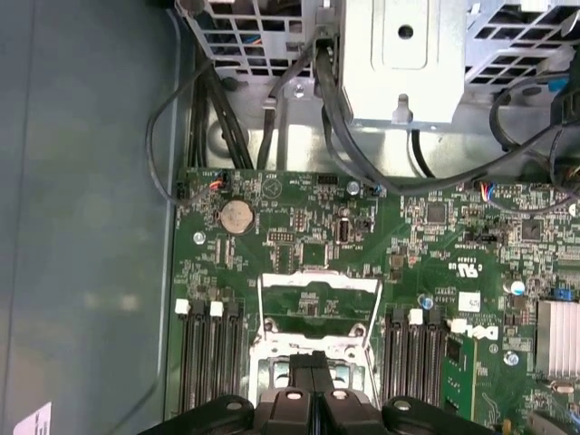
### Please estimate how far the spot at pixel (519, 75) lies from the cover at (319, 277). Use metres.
0.171 metres

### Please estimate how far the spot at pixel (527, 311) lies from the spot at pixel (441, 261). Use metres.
0.059 metres

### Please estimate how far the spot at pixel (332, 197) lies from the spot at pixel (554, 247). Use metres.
0.139 metres

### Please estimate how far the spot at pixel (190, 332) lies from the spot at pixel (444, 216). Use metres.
0.171 metres

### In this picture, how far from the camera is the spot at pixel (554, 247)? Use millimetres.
217 millimetres

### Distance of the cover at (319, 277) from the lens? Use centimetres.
21.9 centimetres

